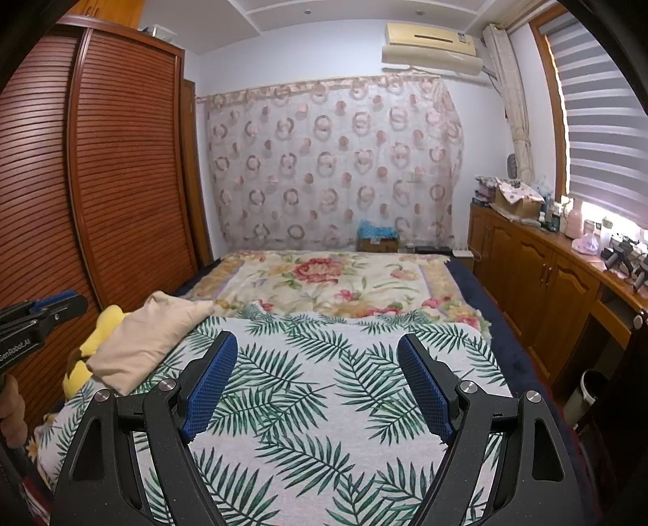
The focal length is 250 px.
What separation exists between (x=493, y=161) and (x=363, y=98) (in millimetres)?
1267

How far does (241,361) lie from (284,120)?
80.16 inches

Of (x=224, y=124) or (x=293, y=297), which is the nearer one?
(x=293, y=297)

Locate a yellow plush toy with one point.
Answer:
(101, 330)

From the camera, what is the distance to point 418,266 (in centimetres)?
128.3

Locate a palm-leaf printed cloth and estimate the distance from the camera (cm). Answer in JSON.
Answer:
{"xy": [324, 425], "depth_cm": 25.1}

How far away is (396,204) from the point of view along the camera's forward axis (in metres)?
1.984

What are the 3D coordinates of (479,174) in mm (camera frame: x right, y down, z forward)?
(1427, -828, 1751)

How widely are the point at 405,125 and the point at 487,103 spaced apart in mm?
886

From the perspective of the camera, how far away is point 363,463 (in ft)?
0.654

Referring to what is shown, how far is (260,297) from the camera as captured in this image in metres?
1.087

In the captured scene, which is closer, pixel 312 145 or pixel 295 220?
pixel 312 145

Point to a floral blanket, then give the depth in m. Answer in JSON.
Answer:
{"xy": [324, 279], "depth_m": 1.216}

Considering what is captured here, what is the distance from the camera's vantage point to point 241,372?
0.338m

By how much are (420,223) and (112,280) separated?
2149 millimetres

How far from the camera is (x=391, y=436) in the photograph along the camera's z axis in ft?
0.741

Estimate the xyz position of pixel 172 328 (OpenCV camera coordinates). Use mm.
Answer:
(-262, 109, 387)

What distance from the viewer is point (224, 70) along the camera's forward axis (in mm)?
1687

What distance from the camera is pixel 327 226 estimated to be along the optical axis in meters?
2.147

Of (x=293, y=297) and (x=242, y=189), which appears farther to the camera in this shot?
(x=242, y=189)
